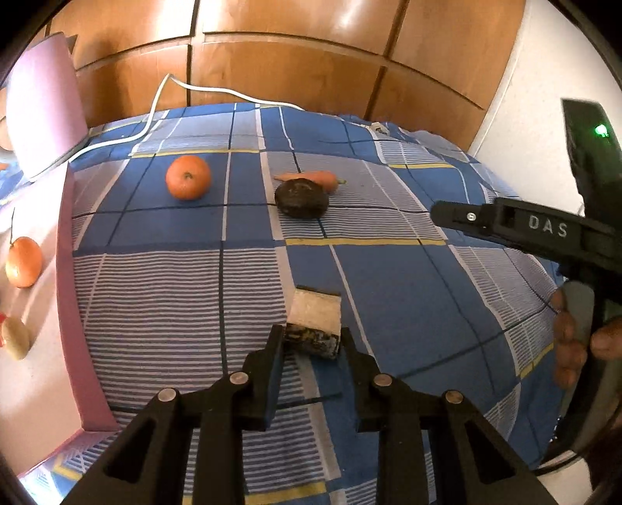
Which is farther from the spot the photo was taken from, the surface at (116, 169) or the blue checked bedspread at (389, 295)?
surface at (116, 169)
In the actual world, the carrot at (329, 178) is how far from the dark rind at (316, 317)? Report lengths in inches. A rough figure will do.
6
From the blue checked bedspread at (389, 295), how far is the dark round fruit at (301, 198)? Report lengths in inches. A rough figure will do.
4
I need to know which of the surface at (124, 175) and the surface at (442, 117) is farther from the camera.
surface at (442, 117)
